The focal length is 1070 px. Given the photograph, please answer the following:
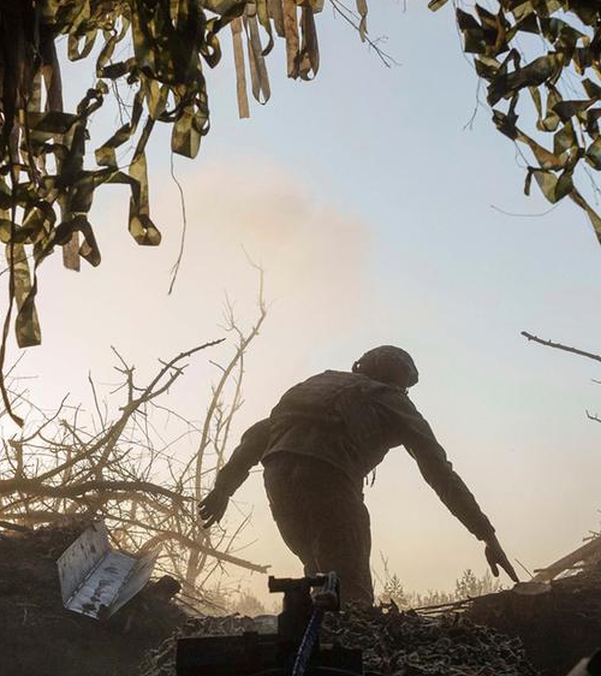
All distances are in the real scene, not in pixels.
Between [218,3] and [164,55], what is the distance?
0.42 m

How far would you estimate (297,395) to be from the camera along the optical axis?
27.4 feet

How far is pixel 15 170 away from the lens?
10.2 ft

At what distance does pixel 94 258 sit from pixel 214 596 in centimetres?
1124

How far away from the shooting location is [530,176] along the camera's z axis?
3269 millimetres

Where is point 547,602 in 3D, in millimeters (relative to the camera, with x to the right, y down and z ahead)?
(2052, 2192, 8611)

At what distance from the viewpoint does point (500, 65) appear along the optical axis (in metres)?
3.26

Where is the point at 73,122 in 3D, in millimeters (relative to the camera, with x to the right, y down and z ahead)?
(-630, -595, 3141)

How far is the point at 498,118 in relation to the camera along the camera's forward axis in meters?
3.21

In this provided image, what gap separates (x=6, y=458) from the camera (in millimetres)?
11165

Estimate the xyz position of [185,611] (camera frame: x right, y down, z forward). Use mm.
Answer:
(-1027, 2461, 9486)

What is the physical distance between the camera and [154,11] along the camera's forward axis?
319 centimetres

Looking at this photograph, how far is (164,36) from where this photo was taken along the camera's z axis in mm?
3126

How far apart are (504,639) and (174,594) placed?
149 inches

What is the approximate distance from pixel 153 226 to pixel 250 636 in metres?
1.23

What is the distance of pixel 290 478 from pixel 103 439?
3.56m

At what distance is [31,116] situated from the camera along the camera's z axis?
318 centimetres
